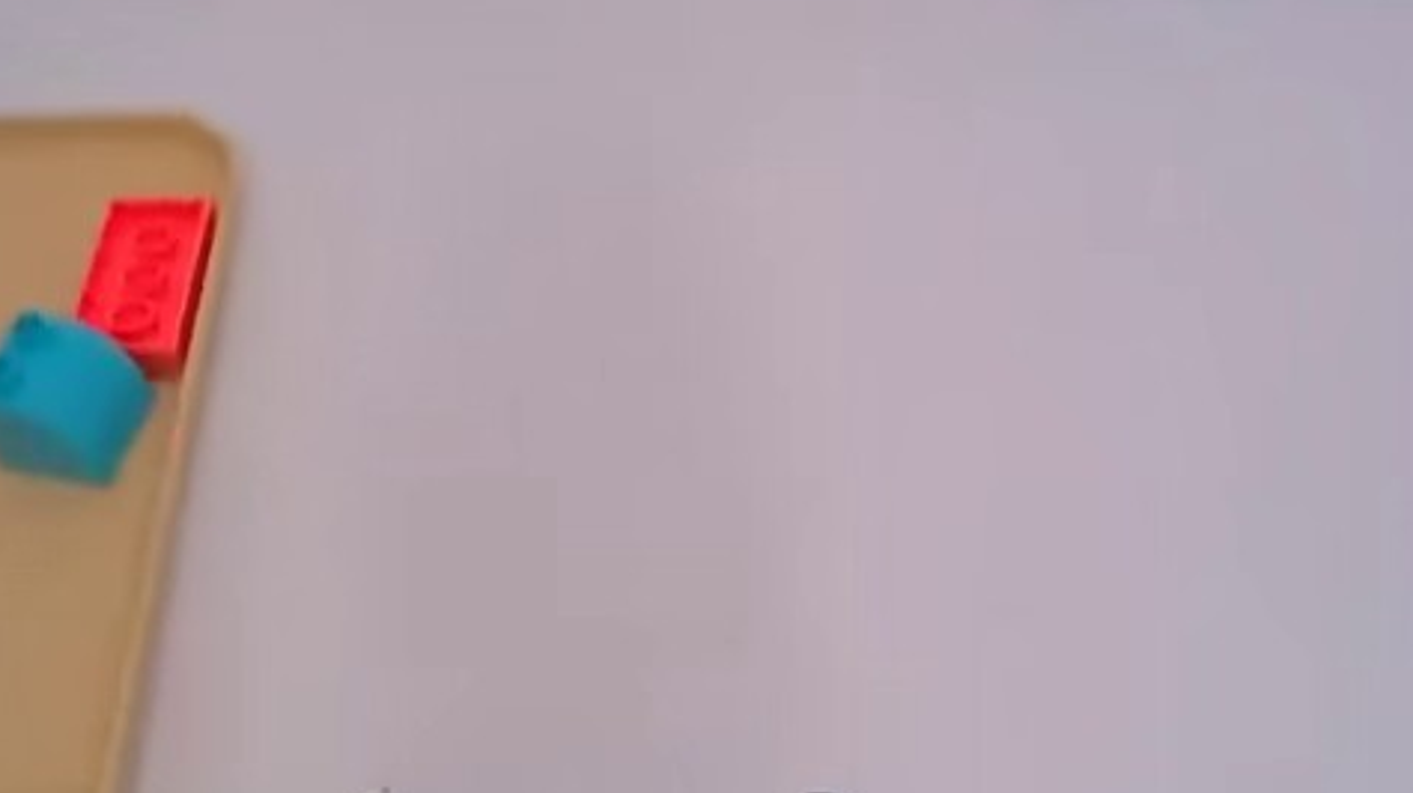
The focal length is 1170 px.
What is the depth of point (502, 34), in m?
0.437
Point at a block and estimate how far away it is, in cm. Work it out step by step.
Location: (58, 400)
Edges: (21, 468), (94, 332)
Size in the image = √((94 − 21)² + (468 − 332)²) = 154 px
Real size ≈ 4.1 cm
Distance from the camera = focal length × real size / size in the image = 1170 × 4.1 / 154 = 31.1 cm
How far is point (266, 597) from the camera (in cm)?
29.0
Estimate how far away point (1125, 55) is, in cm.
43.4
